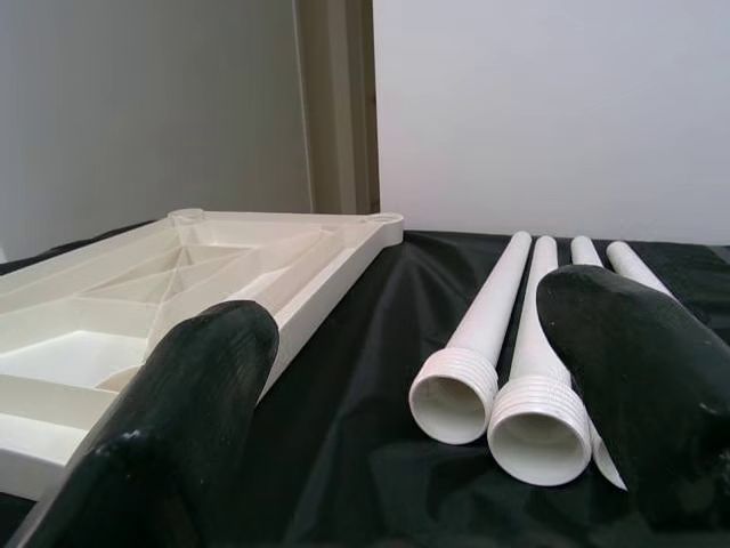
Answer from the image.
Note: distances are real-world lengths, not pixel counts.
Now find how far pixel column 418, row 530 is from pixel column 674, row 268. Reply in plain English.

They're about 17.3 inches apart.

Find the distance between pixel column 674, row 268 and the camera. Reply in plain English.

I'd say 19.5 inches.

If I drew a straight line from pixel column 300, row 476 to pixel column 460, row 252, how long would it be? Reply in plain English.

14.5 inches

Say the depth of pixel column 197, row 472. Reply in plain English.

Pixel column 197, row 472 sits about 2.4 inches away.

